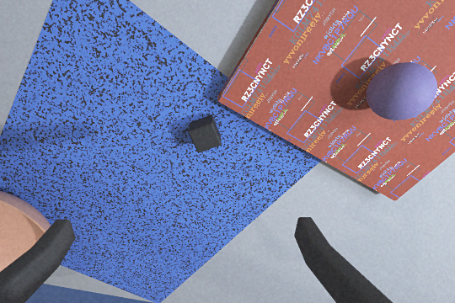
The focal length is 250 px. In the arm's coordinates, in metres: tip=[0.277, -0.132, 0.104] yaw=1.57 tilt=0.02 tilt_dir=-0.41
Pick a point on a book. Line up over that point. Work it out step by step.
Book: pixel (334, 71)
Going straight down, the gripper lands at: (196, 116)
Gap right in the image ≈ 0.115 m
Gap up in the image ≈ 0.046 m
Image right, in the arm's axes = (cos(yaw), sin(yaw)) = (cos(1.57), sin(1.57)) = (0.001, 1.000)
Image up, in the arm's axes = (-sin(yaw), cos(yaw)) = (-1.000, 0.001)
Move = gap right * image right + gap up * image up = 0.115 * (0.001, 1.000) + 0.046 * (-1.000, 0.001) = (-0.046, 0.115) m
Goal = tip + move = (0.277, -0.132) + (-0.046, 0.115) = (0.231, -0.017) m
Distance to move = sqrt((-0.046)^2 + 0.115^2) = 0.124 m
Already lined up (within 0.02 m)? 0.124 >= 0.02, so no
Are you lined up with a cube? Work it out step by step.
Cube: pixel (205, 134)
Going straight down, the gripper lands at: (196, 116)
Gap right in the image ≈ 0.009 m
Gap up in the image ≈ -0.007 m
Image right, in the arm's axes = (cos(yaw), sin(yaw)) = (cos(1.57), sin(1.57)) = (0.001, 1.000)
Image up, in the arm's axes = (-sin(yaw), cos(yaw)) = (-1.000, 0.001)
Move = gap right * image right + gap up * image up = 0.009 * (0.001, 1.000) + (-0.007) * (-1.000, 0.001) = (0.007, 0.009) m
Goal = tip + move = (0.277, -0.132) + (0.007, 0.009) = (0.284, -0.123) m
Distance to move = sqrt(0.007^2 + 0.009^2) = 0.011 m
Lined up (within 0.02 m)? 0.011 < 0.02, so yes
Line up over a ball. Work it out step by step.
Ball: pixel (401, 91)
Going straight down, the gripper lands at: (196, 116)
Gap right in the image ≈ 0.145 m
Gap up in the image ≈ 0.040 m
Image right, in the arm's axes = (cos(yaw), sin(yaw)) = (cos(1.57), sin(1.57)) = (0.001, 1.000)
Image up, in the arm's axes = (-sin(yaw), cos(yaw)) = (-1.000, 0.001)
Move = gap right * image right + gap up * image up = 0.145 * (0.001, 1.000) + 0.040 * (-1.000, 0.001) = (-0.040, 0.145) m
Goal = tip + move = (0.277, -0.132) + (-0.040, 0.145) = (0.237, 0.013) m
Distance to move = sqrt((-0.040)^2 + 0.145^2) = 0.150 m
Already lined up (within 0.02 m)? 0.150 >= 0.02, so no
